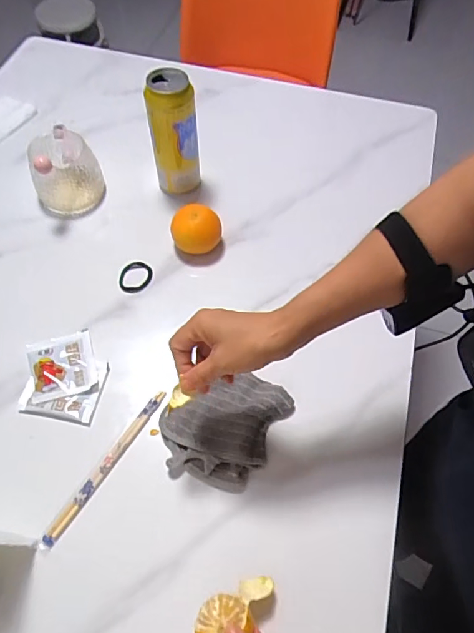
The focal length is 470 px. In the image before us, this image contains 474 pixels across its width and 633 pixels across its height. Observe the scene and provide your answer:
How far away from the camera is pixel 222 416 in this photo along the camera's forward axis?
52.9cm

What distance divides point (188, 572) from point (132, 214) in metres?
0.507

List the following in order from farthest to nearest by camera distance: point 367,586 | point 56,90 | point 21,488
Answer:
point 56,90 → point 21,488 → point 367,586

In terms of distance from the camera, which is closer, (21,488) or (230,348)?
(230,348)

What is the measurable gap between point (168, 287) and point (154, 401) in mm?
173

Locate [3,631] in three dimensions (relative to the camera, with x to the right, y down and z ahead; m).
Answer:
(-0.218, 0.294, 0.425)

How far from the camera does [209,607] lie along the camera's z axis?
0.388m

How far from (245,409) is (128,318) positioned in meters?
0.199

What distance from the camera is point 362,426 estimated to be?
536 mm

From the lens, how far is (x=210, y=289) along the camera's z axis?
0.674 meters

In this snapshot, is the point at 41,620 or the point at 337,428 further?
the point at 337,428

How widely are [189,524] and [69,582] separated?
12.6 cm

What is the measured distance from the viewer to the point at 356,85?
2.496 metres

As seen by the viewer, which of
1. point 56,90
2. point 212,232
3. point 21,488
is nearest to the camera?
point 21,488

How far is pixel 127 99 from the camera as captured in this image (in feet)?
2.791

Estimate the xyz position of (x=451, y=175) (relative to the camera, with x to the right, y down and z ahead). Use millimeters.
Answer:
(162, -106, 356)

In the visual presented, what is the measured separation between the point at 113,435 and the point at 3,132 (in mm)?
578

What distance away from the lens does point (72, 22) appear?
2.183 metres

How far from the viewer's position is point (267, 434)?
52.8cm

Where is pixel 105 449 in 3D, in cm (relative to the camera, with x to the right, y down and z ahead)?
(-14.7, 14.9, 51.6)

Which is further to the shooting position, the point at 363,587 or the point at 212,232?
the point at 212,232

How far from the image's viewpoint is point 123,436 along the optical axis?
524 mm

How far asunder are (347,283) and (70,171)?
461 mm
